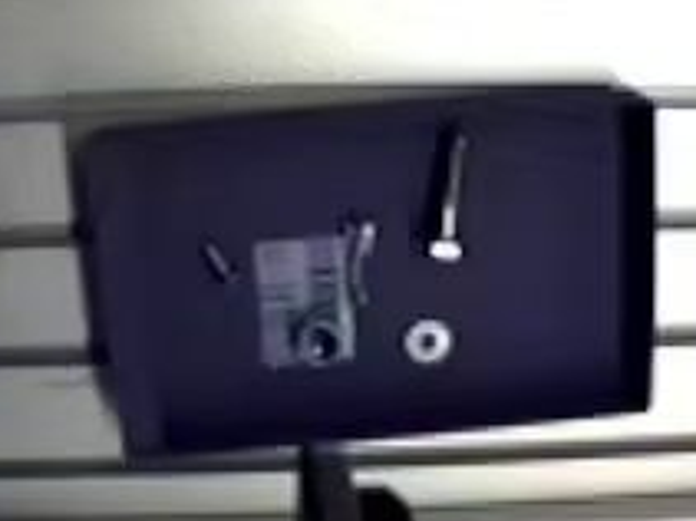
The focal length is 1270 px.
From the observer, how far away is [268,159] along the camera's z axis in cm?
47.5

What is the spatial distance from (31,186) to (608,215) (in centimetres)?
22.5

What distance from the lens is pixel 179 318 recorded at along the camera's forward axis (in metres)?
0.487

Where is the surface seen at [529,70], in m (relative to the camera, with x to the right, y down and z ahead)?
(0.070, -0.073, 0.480)

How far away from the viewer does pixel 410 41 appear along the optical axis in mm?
472

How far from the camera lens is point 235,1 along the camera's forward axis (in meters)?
0.462

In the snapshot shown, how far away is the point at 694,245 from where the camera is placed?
1.666 ft

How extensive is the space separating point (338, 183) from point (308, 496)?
33.2cm

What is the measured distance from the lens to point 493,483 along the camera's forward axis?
0.530m

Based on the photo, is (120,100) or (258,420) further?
(258,420)

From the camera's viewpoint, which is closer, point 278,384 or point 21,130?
point 21,130

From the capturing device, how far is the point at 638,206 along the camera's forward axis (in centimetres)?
48.2

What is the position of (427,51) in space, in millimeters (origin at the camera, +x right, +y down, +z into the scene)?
(30, -79, 474)

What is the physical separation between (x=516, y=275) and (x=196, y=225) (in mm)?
126

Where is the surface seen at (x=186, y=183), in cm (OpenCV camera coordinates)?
(-6.1, -2.9, 47.4)

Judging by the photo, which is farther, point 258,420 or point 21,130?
point 258,420

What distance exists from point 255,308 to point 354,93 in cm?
9.1

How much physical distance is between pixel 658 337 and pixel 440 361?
0.097 metres

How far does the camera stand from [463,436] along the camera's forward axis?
501 mm

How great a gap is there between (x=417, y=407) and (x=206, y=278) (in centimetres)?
10.0

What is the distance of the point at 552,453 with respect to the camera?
0.532 m
